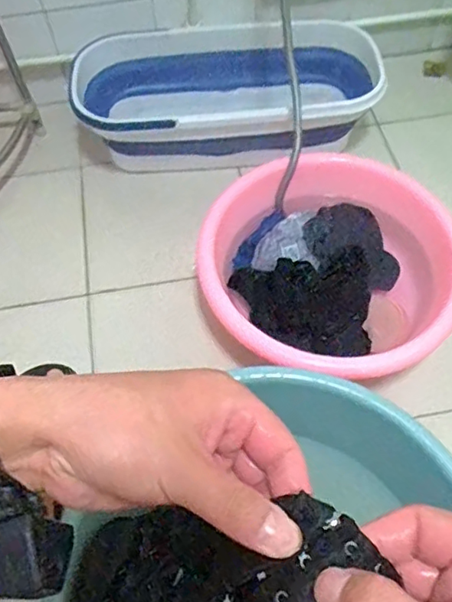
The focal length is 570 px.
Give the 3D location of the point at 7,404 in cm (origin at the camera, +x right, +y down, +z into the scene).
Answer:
(-9.5, 4.5, 25.0)

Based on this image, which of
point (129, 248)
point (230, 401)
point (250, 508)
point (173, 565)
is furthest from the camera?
point (129, 248)

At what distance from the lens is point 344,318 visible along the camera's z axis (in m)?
0.839

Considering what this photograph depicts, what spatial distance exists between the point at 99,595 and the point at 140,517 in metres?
0.082

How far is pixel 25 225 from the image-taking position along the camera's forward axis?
1.063 metres

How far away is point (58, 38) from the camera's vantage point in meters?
1.042

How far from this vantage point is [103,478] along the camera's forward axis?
242 millimetres

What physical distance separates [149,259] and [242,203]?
23.5 centimetres

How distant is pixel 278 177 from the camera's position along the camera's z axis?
2.941 feet

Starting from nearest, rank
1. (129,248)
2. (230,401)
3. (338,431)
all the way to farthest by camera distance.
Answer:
(230,401) < (338,431) < (129,248)

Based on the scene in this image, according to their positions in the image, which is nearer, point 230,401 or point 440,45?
point 230,401

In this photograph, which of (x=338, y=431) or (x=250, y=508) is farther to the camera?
(x=338, y=431)

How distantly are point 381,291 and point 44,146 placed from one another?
2.317ft

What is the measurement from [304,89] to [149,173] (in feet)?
1.080

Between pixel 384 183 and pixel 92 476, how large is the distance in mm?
733

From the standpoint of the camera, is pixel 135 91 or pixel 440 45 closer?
pixel 135 91

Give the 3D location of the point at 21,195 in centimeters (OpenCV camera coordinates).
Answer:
(-38.8, -20.1, 107.8)

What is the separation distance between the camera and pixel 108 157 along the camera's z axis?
1079mm

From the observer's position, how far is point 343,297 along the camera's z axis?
2.796ft

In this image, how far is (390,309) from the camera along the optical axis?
82.9cm

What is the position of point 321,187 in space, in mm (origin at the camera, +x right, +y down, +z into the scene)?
(150, -178, 890)

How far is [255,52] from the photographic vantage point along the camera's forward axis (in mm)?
1060

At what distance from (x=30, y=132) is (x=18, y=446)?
3.244ft
